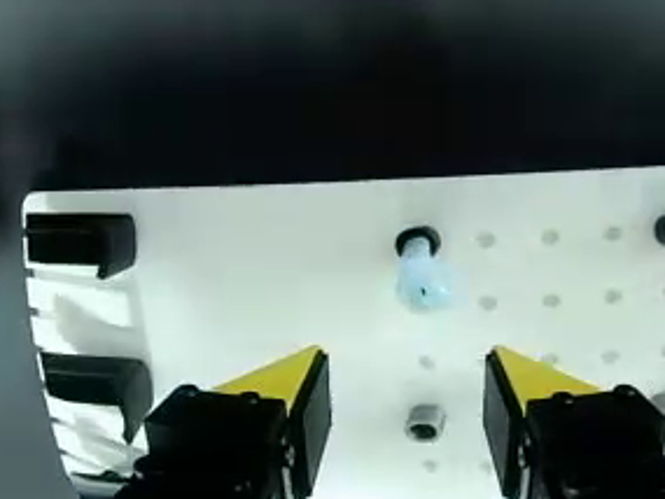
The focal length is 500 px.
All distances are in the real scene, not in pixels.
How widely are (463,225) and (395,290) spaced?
30mm

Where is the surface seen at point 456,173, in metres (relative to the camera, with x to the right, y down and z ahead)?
(0.040, -0.024, 0.155)

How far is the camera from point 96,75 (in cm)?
20.5

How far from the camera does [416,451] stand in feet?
0.534

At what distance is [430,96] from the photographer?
0.508ft

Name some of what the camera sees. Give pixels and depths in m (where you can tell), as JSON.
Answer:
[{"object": "board", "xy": [568, 290], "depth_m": 0.141}, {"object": "pale blue earbud", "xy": [421, 271]}]

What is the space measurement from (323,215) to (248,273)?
3.6 centimetres

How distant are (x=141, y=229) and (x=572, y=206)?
160 mm

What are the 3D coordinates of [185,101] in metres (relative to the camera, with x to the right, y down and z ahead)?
(-0.061, -0.057, 0.188)

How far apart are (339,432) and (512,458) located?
9.5cm

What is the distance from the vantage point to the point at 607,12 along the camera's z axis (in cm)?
13.1

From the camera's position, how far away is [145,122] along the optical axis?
7.70 inches

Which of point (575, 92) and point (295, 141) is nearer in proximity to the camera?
point (575, 92)

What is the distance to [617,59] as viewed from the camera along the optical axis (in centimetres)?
13.2

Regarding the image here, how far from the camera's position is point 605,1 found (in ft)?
0.429

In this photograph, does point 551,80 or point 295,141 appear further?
point 295,141

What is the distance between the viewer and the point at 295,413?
91 mm
